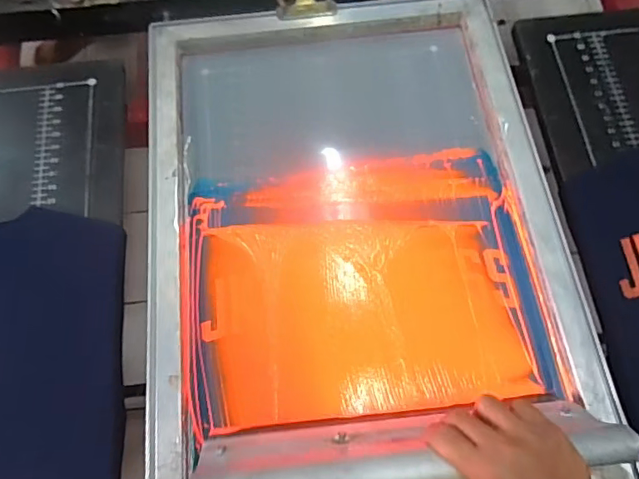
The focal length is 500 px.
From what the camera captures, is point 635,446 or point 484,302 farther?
point 484,302

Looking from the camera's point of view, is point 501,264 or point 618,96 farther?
point 618,96

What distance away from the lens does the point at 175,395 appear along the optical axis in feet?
1.618

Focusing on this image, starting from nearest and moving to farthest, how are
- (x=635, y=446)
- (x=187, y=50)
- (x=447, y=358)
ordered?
(x=635, y=446)
(x=447, y=358)
(x=187, y=50)

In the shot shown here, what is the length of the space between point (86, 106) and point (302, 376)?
465 millimetres

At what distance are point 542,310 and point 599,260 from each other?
113 mm

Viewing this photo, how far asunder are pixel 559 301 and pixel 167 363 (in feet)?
1.370

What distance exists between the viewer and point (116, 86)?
2.290ft

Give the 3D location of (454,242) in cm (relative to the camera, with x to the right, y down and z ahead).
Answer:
(15.6, 0.6, 58.8)

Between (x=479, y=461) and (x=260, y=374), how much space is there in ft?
0.833

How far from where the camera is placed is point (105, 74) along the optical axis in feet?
2.297

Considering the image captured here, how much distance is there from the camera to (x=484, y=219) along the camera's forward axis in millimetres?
602

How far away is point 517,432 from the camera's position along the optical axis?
356 mm

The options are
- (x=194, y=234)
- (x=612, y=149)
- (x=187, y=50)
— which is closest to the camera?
(x=194, y=234)

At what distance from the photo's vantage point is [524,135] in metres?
0.617

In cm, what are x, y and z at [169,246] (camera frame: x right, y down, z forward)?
(-17.1, 1.0, 56.8)

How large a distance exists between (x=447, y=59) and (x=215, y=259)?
41.8cm

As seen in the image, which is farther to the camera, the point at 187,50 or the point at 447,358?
the point at 187,50

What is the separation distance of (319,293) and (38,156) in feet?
1.331

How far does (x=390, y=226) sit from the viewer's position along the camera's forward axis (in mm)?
605

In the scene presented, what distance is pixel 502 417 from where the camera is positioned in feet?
1.215

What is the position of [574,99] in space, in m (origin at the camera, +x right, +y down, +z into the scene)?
(0.336, -0.181, 0.690)

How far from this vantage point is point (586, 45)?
2.377ft
